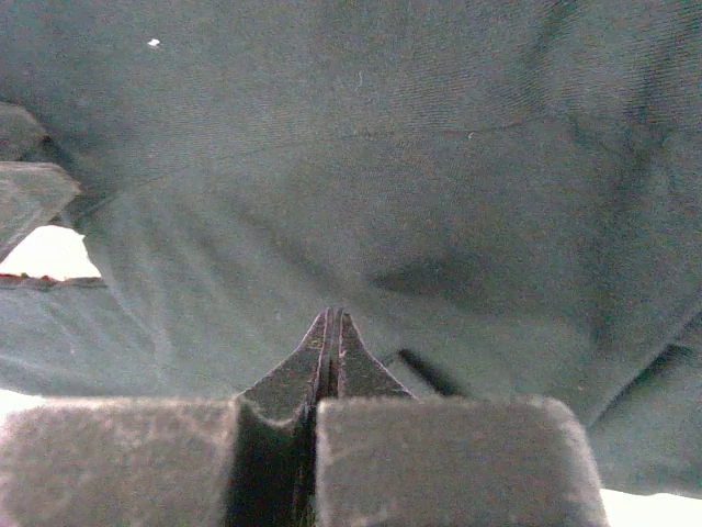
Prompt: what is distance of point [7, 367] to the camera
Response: Around 13.0 inches.

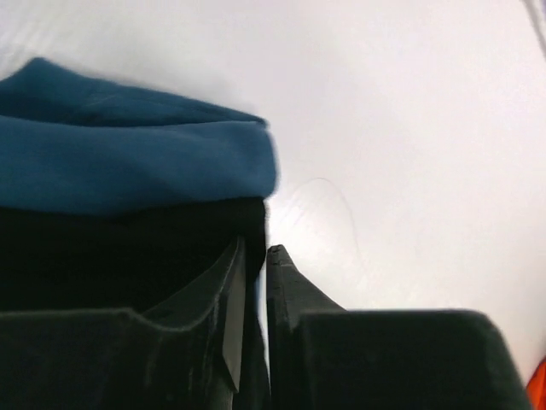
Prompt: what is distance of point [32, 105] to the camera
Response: Around 4.9 inches.

